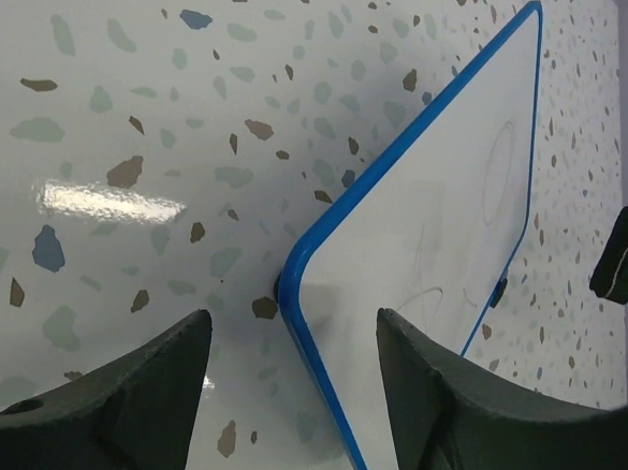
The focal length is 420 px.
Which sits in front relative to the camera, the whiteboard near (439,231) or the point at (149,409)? the point at (149,409)
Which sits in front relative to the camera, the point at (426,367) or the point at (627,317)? the point at (426,367)
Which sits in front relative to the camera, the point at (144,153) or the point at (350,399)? the point at (350,399)
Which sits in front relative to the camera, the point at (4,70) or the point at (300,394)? the point at (4,70)
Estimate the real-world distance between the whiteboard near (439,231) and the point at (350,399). approx. 102 mm
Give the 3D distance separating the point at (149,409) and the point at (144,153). approx. 167 mm
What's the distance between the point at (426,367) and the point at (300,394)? approx. 204 mm
